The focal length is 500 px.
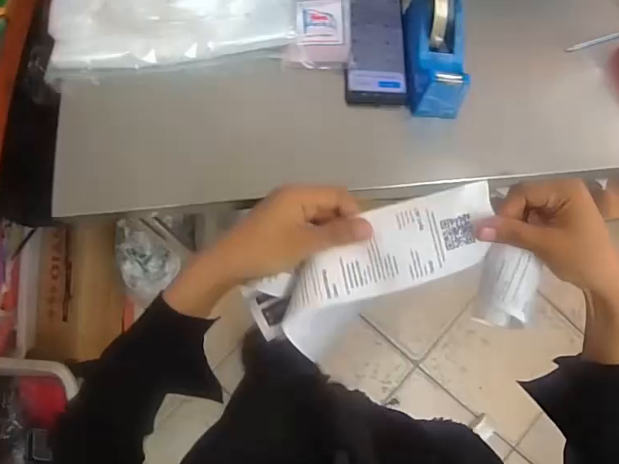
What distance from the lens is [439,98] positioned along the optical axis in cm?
54.0

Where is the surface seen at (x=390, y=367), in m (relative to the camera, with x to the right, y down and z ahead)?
(0.217, 0.366, 1.305)

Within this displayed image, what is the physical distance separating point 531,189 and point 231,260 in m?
0.20

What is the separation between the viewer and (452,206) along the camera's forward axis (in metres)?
0.32

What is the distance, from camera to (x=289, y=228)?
0.32 metres

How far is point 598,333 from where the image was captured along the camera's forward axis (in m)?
0.32

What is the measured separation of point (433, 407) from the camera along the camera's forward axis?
4.185ft

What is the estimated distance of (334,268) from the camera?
334 mm

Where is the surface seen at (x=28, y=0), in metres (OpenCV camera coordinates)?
(-0.466, -0.373, 0.670)

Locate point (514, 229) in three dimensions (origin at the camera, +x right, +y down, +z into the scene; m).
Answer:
(0.130, 0.000, 0.300)

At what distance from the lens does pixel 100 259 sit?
106.3 centimetres

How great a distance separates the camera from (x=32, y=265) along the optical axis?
3.327 ft

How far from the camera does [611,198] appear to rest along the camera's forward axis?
254.4 centimetres
